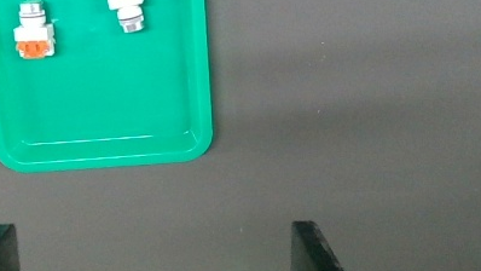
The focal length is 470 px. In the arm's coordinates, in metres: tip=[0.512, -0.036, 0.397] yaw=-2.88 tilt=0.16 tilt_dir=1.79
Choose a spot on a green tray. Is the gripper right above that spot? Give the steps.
Green tray: at (119, 98)
Going straight down, the gripper lands at: (179, 45)
Offset right in the picture ≈ -0.074 m
Offset up in the picture ≈ -0.065 m
Picture right, in the arm's axes = (cos(yaw), sin(yaw)) = (cos(-2.88), sin(-2.88)) = (-0.966, -0.259)
Picture up, in the arm's axes = (-sin(yaw), cos(yaw)) = (0.259, -0.966)
Move = offset right * picture right + offset up * picture up = -0.074 * (-0.966, -0.259) + (-0.065) * (0.259, -0.966) = (0.055, 0.082) m
Goal = tip + move = (0.512, -0.036) + (0.055, 0.082) = (0.567, 0.046) m
Distance to move = sqrt(0.055^2 + 0.082^2) = 0.099 m
Lined up (within 0.02 m)? 0.099 >= 0.02, so no
